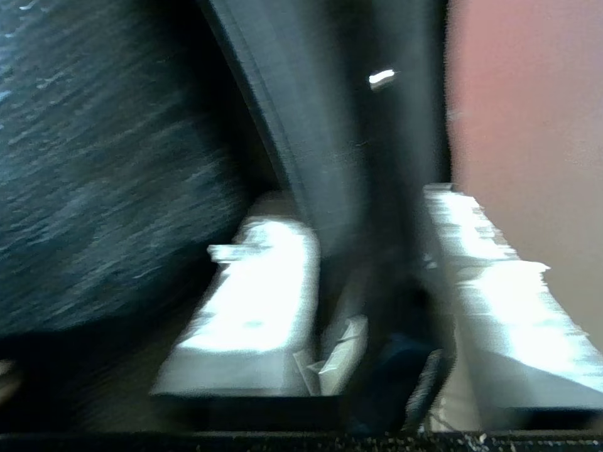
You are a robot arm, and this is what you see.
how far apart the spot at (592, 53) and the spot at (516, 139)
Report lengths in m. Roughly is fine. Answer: 0.09 m.
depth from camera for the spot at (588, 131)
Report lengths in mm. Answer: 325 mm.
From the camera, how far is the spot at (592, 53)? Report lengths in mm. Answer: 296 mm.
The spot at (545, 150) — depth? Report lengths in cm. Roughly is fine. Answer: 36 cm.
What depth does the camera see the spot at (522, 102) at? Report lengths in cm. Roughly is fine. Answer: 35 cm.
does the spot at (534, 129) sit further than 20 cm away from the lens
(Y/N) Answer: Y.
